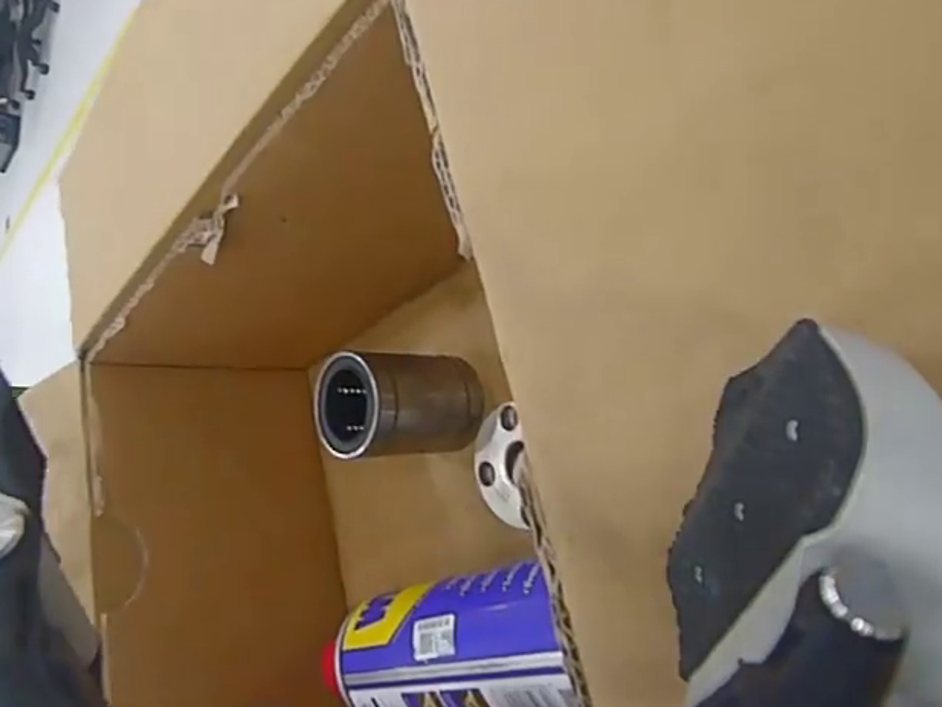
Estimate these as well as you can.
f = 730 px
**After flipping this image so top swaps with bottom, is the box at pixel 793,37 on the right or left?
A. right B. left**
A

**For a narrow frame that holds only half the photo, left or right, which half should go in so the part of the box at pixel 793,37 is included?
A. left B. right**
B

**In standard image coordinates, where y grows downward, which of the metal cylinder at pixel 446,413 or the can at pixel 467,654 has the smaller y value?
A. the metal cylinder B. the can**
A

